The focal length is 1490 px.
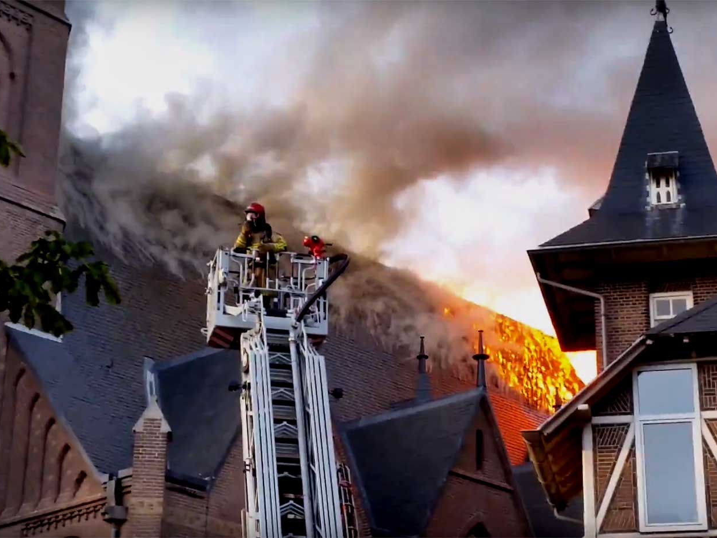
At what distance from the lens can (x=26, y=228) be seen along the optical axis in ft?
111

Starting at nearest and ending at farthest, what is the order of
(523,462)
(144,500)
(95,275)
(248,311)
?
(95,275)
(248,311)
(144,500)
(523,462)

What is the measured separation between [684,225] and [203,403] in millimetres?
12561

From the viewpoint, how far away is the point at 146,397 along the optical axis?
3380 centimetres

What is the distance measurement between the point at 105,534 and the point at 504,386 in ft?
71.0

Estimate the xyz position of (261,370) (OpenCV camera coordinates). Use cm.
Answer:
(-142, 149, 2178)

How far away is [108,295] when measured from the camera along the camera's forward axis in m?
13.1

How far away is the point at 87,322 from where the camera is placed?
112ft

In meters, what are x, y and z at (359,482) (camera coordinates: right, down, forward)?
(0.03, 4.96, 34.59)

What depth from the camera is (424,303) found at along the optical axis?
47.6 metres

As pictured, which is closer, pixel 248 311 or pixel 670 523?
pixel 670 523

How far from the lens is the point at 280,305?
23339 millimetres

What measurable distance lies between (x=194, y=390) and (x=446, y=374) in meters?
13.0

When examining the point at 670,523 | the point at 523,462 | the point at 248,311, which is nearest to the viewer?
the point at 670,523

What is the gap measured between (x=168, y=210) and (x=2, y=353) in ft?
26.4

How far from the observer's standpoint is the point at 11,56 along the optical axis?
35.5m

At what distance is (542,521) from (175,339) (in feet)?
33.3

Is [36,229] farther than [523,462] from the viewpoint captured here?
No

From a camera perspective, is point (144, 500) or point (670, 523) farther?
point (144, 500)

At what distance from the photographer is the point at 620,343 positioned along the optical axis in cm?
2423

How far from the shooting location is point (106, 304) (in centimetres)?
3532

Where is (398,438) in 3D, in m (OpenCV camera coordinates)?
(0.95, 4.05, 35.53)

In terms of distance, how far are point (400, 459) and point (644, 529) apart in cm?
1645
